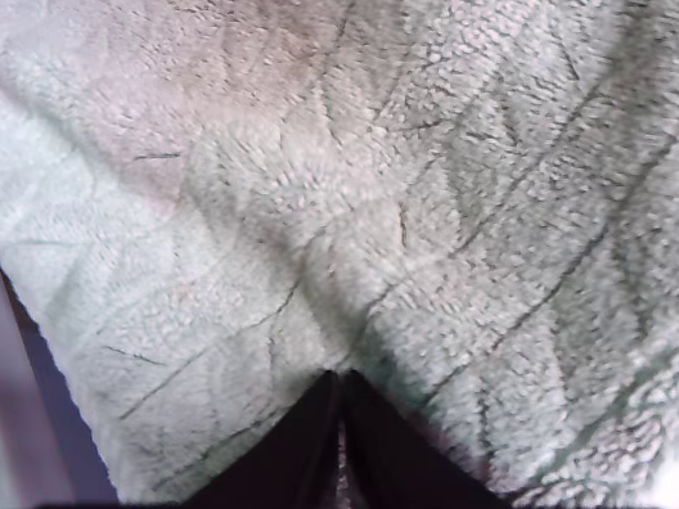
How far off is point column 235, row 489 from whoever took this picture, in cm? Point column 235, row 489 sits about 8.1 cm away.
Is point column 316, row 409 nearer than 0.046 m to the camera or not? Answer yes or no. no
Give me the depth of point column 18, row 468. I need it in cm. It's roughly 17.5 cm from the lens.
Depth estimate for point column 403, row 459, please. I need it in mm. Roughly 89 mm.
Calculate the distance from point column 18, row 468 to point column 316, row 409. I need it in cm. I get 12.1 cm.
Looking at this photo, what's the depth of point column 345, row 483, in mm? It's 114 mm away.
